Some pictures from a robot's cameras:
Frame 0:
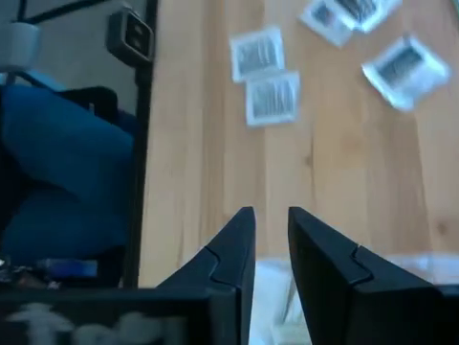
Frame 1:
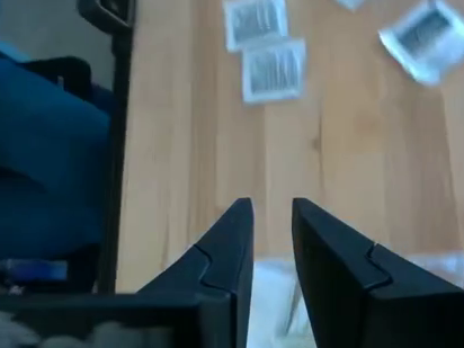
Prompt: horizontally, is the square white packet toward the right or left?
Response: right

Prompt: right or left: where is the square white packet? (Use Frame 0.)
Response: right

